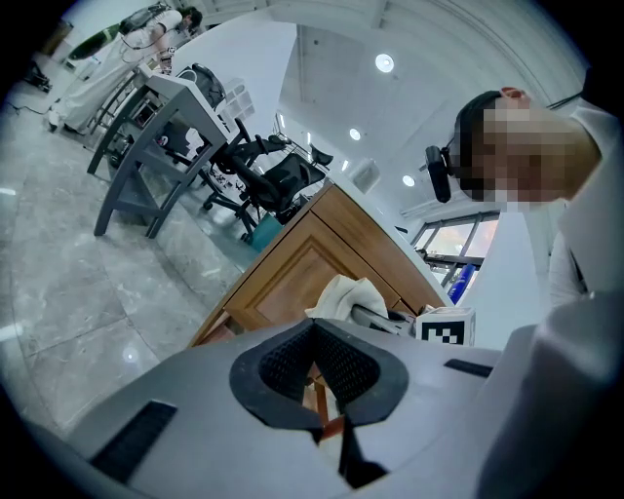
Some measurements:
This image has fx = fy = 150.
The depth at the surface at (409, 300) is 1.0 ft.
The surface at (442, 244) is at a depth of 13.1 ft.
Seen from the camera, the surface at (284, 113) lies at a depth of 20.4 ft.
Of the surface at (246, 176) and the surface at (431, 142), the more remote from the camera is the surface at (431, 142).
Looking at the surface at (186, 263) and the surface at (323, 112), the camera sits closer to the surface at (186, 263).
